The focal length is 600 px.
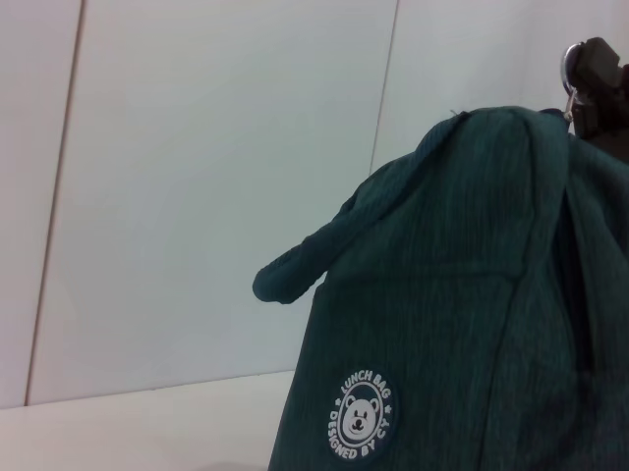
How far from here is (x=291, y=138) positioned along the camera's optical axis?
0.614 m

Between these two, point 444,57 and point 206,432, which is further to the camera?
point 444,57

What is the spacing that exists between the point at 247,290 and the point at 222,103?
7.39 inches

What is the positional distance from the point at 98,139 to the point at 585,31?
3.252ft

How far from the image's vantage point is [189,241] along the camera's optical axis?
1.784 feet

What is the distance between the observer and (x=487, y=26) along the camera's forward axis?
33.83 inches

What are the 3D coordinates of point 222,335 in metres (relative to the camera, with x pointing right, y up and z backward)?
(-0.085, -0.096, -0.592)

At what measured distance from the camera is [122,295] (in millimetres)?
504

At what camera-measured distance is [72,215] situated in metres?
0.462

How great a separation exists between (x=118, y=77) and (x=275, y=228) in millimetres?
221

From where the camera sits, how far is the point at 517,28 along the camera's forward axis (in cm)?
92.3

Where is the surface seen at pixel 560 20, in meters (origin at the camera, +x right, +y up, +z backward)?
(0.431, 0.374, -1.033)

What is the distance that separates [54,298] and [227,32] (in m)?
0.271

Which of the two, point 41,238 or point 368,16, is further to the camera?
point 368,16

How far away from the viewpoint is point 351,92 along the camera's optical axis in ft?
2.197

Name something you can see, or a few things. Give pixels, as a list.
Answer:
- bear logo (364, 415)

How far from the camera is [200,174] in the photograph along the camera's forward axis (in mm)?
540

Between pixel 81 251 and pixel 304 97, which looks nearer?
pixel 81 251
